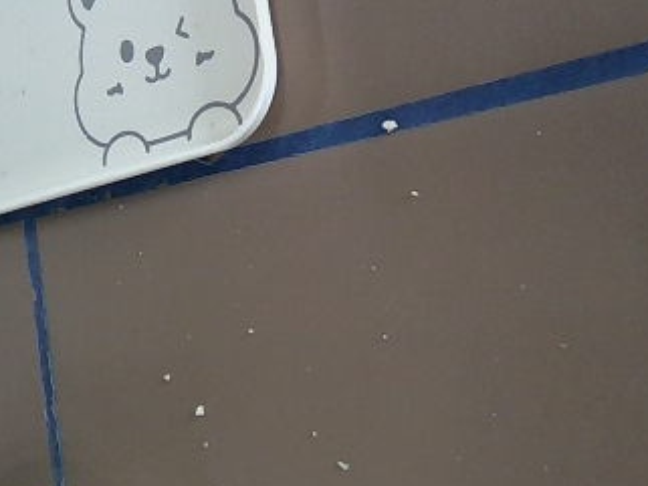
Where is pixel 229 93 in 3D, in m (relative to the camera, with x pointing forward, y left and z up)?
(0.401, 0.041, 0.064)

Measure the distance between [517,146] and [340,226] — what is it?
0.080 meters

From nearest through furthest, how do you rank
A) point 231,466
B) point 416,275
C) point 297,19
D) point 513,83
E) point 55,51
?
point 513,83 → point 416,275 → point 297,19 → point 231,466 → point 55,51

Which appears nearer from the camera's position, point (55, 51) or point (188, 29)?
point (188, 29)

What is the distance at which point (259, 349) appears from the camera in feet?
1.309

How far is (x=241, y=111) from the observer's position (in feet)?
1.304

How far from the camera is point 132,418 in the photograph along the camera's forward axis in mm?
446

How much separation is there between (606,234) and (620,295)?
2.1cm

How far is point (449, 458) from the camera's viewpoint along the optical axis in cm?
34.9

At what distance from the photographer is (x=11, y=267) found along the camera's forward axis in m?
0.494

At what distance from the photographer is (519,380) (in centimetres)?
33.2

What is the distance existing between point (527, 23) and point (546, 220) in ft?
0.226

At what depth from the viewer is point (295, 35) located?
0.382 meters

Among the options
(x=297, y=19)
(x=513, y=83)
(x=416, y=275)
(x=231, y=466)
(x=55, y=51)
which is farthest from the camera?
(x=55, y=51)

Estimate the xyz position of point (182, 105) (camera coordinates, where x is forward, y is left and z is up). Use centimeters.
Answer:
(41.6, 6.3, 6.1)

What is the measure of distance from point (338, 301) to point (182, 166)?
0.101 metres

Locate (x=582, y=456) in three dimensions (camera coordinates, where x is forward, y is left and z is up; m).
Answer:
(0.321, -0.088, -0.073)

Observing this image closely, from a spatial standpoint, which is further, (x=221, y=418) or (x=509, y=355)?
(x=221, y=418)

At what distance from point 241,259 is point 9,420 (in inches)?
7.45

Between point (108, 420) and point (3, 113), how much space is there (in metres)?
0.172

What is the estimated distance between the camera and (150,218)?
433mm

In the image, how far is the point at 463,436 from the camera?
0.346 meters

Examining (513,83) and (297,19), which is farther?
(297,19)
